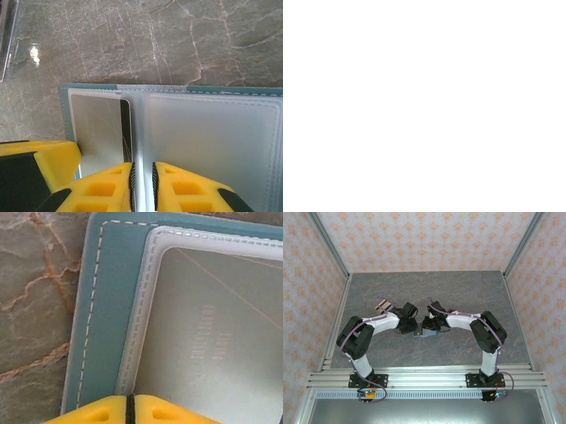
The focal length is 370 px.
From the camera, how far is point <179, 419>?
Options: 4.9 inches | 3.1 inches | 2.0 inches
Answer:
3.1 inches
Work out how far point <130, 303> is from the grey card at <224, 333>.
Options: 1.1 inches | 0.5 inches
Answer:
1.1 inches
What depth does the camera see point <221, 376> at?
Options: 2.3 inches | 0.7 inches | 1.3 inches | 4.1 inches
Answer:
4.1 inches
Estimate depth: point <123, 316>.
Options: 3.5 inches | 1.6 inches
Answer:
3.5 inches
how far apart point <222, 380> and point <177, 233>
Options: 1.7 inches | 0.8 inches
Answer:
1.7 inches
